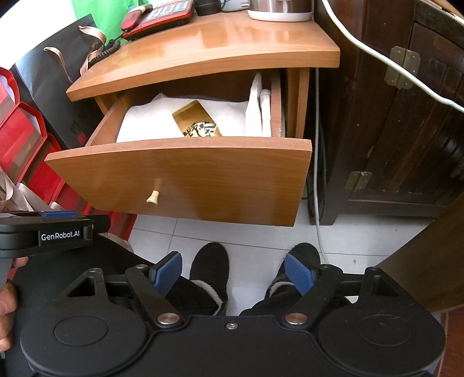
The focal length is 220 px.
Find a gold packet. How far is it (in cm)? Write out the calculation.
Location: (194, 122)
Edges: (182, 133), (210, 116)
Size in the image = √((210 − 182)² + (133 − 116)²) = 33 px
Actual size ≈ 5.4 cm
Distance from the camera = focal length × actual size / size in the image = 220 × 5.4 / 33 = 36.0 cm
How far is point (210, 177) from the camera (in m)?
0.225
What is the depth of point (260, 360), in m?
0.041
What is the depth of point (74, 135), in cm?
36.7
